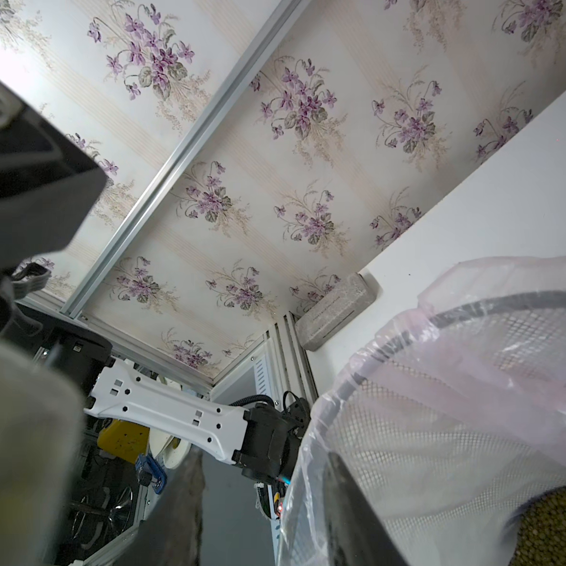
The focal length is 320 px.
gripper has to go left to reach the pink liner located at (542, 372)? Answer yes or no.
No
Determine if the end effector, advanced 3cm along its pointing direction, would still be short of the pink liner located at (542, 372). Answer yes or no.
Yes
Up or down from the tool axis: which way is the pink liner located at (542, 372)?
Down
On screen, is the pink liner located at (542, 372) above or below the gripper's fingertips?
Above
